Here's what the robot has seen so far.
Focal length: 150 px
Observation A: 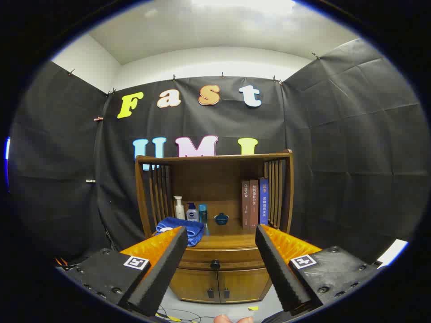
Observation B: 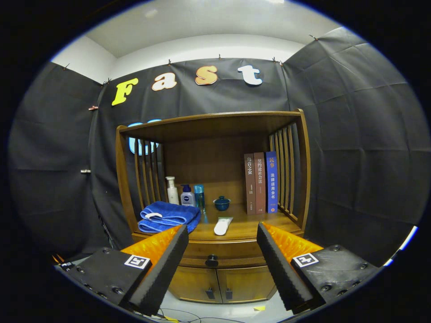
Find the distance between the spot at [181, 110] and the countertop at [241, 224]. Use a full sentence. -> A string stretched from the spot at [181, 110] to the countertop at [241, 224] would measure 1002mm.
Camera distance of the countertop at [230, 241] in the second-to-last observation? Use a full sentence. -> The countertop at [230, 241] in the second-to-last observation appears at a camera distance of 506mm.
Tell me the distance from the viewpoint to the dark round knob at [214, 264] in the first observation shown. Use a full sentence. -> The depth of the dark round knob at [214, 264] in the first observation shown is 410mm.
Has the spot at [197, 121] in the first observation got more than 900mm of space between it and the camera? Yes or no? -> Yes
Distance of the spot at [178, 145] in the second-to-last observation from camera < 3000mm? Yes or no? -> Yes
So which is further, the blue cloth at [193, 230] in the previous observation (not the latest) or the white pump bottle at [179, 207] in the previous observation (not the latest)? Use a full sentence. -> Of the blue cloth at [193, 230] in the previous observation (not the latest) and the white pump bottle at [179, 207] in the previous observation (not the latest), the one sitting further away is the white pump bottle.
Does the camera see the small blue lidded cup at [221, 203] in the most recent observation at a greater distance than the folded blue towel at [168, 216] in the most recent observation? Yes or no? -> Yes
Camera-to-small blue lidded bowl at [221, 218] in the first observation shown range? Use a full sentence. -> The camera is separated from the small blue lidded bowl at [221, 218] in the first observation shown by 677mm.
